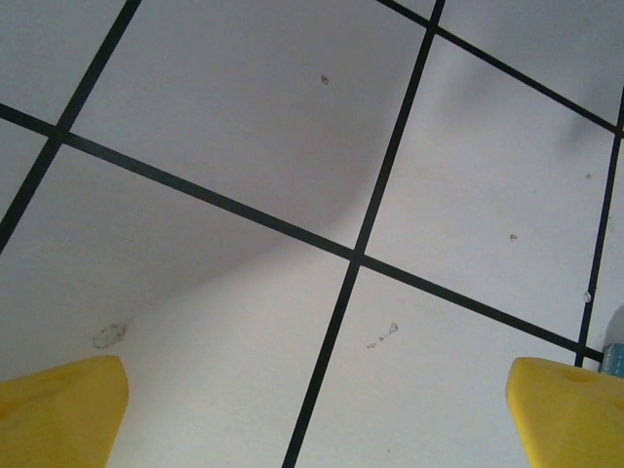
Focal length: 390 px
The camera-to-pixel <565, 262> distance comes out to 15 cm.
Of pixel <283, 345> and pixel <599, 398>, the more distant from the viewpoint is pixel <283, 345>.
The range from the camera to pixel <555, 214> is 16 cm.
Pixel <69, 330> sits 11 cm from the camera.
